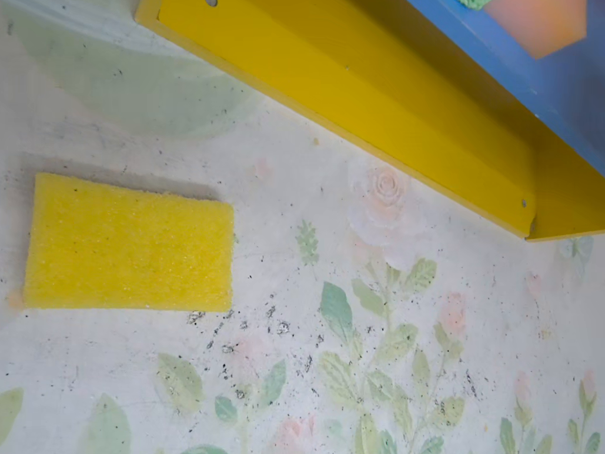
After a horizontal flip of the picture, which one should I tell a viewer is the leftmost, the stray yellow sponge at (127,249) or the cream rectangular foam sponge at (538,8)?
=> the cream rectangular foam sponge
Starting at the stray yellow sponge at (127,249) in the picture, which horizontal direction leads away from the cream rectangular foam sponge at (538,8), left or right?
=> left
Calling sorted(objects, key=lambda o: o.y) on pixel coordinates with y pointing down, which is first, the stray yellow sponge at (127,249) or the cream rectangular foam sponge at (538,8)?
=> the cream rectangular foam sponge
